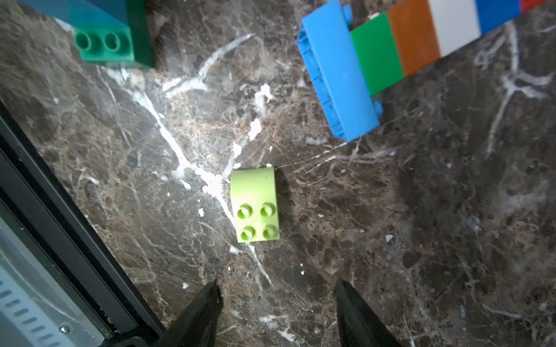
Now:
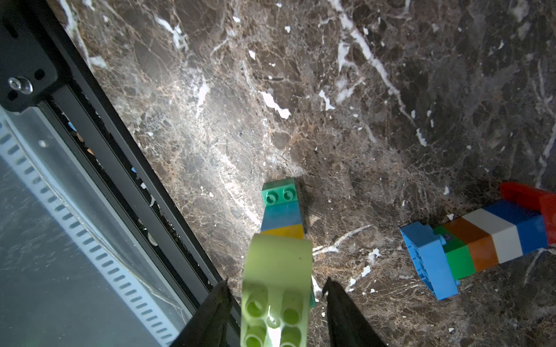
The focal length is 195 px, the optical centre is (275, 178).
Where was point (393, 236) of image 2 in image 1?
[289, 59]
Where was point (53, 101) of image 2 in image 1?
out of view
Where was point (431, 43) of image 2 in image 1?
out of view
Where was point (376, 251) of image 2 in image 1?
[266, 89]
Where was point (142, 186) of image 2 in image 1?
out of view
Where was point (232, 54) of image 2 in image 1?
out of view
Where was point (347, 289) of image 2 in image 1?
[231, 164]
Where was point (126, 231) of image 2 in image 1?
out of view
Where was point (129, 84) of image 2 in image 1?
out of view
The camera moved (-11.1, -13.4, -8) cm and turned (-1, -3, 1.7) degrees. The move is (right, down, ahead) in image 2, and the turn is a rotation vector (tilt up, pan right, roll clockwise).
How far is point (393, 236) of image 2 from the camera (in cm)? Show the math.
In image 1: (289, 59)
Lens distortion: small, but non-square pixels can throw off triangulation
Depth by eye ≈ 20.7 cm
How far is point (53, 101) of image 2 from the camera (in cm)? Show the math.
In image 1: out of view, so can't triangulate
Depth by eye ≈ 18.7 cm
